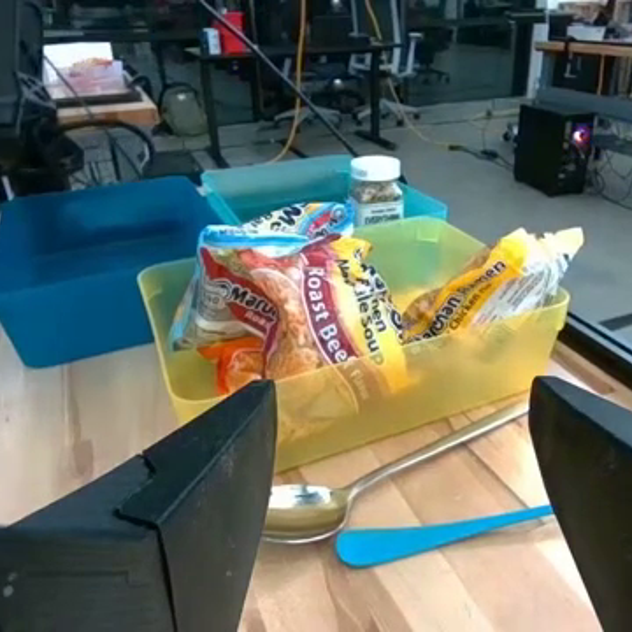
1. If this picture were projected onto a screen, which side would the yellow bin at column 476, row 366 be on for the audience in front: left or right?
right
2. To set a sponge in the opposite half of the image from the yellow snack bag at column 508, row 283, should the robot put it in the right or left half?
left
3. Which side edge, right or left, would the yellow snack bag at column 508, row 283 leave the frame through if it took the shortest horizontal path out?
right
